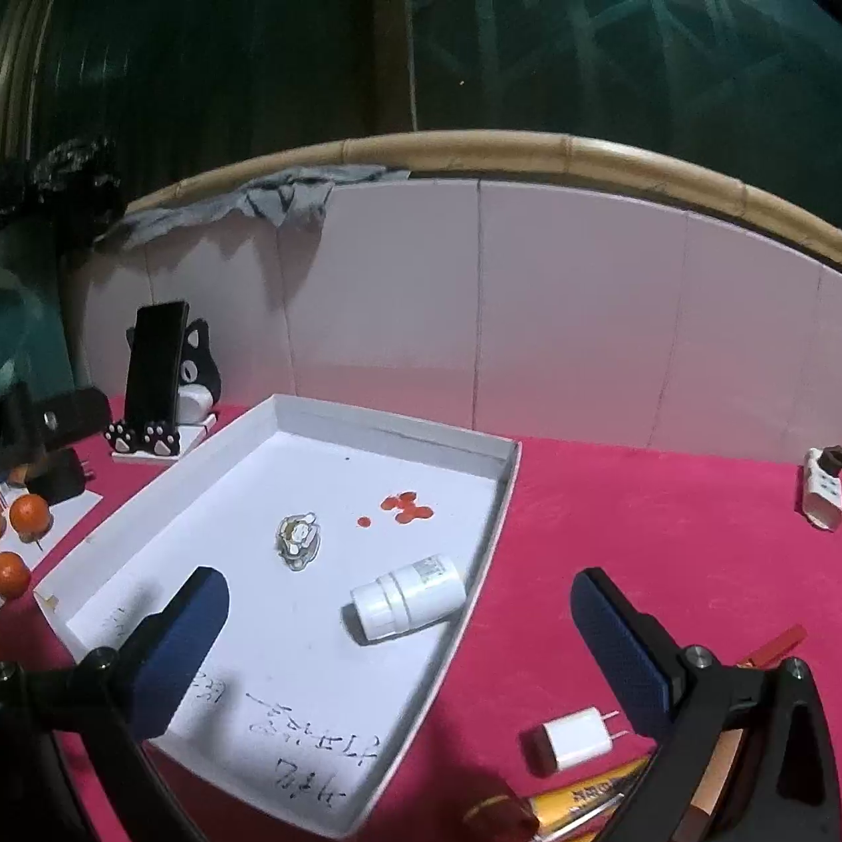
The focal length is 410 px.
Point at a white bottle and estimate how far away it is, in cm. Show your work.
Pixel: (401, 602)
Edges: (358, 617), (462, 578)
Span in pixels = √((462 - 358)² + (617 - 578)²) = 111 px
Real span ≈ 6.0 cm
Distance from the camera = focal length · real span / span in pixels = 410 · 6.0 / 111 = 22.2 cm
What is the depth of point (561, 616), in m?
0.229
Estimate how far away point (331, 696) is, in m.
0.191
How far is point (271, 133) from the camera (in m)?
0.464
